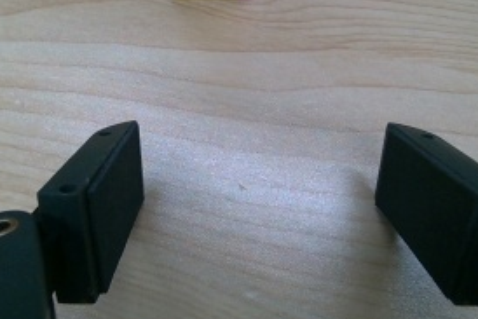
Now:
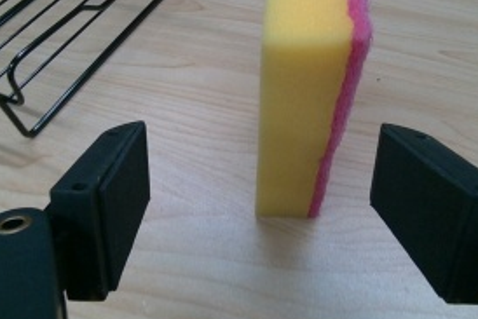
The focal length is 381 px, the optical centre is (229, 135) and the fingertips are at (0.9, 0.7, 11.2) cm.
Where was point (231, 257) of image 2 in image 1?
[137, 42]
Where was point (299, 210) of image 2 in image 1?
out of view
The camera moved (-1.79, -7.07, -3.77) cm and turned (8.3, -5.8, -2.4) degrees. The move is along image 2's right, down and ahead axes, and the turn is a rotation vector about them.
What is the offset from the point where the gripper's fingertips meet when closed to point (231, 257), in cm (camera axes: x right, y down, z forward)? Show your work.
In image 1: (137, 42)
Lens distortion: small
With the camera's turn undone = (137, 42) rotated by (-8.3, 5.8, 2.4) degrees = (181, 97)
Shift in y = 97 - 257 = -160 px
Pixels from centre = 97 - 135 = -38 px
Depth = (focal length × move down - pixels from centre × move ahead) / shift = (381 × (-7.07) - (-38) × (-3.77)) / (-160) = (-2693.67 - 143.26) / (-160) = -2836.93 / (-160) = 17.7 cm
Right of the camera = (x - centre x) × depth / focal length = (231 - 229) × 17.7 / 381 = 0.1 cm
Down from the camera = (y - centre y) × depth / focal length = (257 - 135) × 17.7 / 381 = 5.7 cm
From the fingertips = (right, down, depth) - fingertips = (0.1, 5.7, 17.7) - (0.9, 0.7, 11.2) = (-0.8, 5.0, 6.5) cm
Would closing now pinch that exact spot? no
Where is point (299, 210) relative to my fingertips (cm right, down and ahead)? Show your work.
In image 1: out of view, so can't triangulate
Depth ≈ 17.9 cm
Right of the camera = (x - centre x) × depth / focal length = (299 - 229) × 17.9 / 381 = 3.3 cm
Down from the camera = (y - centre y) × depth / focal length = (210 - 135) × 17.9 / 381 = 3.5 cm
From the fingertips = (right, down, depth) - fingertips = (3.3, 3.5, 17.9) - (0.9, 0.7, 11.2) = (2.4, 2.8, 6.7) cm
Would closing now pinch that exact spot? no
